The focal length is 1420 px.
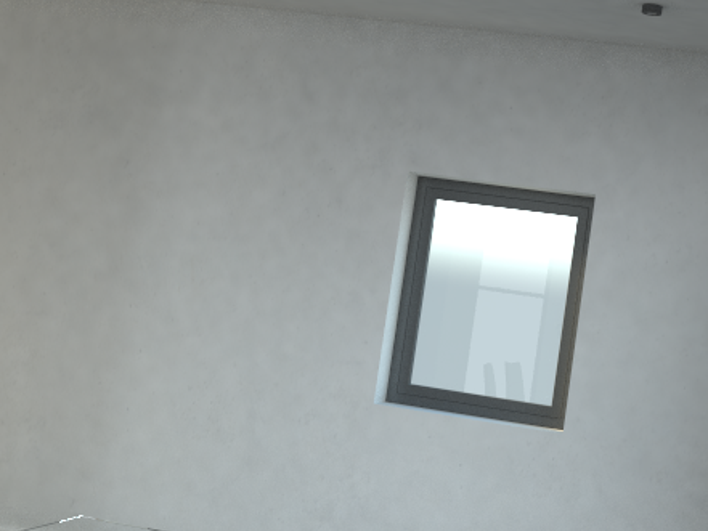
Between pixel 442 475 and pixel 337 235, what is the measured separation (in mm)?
1229

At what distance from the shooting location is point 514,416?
6701 millimetres

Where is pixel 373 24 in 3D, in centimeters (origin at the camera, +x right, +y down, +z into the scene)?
(9, -115, 679)

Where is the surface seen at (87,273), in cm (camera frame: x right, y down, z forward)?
(-130, 4, 716)

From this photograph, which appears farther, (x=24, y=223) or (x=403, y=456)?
(x=24, y=223)

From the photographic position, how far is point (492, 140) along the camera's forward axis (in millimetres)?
6595

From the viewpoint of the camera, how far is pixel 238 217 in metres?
6.94

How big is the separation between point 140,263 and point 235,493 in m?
1.20

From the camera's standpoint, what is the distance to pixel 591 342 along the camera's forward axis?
641cm

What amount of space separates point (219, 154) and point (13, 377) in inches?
59.5

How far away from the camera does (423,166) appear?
6.69 m

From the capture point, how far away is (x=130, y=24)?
7.16 meters

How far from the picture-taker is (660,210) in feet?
20.8

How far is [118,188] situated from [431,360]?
1.76m

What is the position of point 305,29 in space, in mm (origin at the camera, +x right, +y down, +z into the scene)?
(-231, -1141, 6890)

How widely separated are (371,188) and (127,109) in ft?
4.34

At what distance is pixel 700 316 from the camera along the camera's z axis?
6.28 meters

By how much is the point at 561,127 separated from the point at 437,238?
2.73ft

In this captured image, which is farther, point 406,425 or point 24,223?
point 24,223

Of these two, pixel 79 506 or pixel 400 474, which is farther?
pixel 79 506

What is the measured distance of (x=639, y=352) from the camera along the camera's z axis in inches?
250
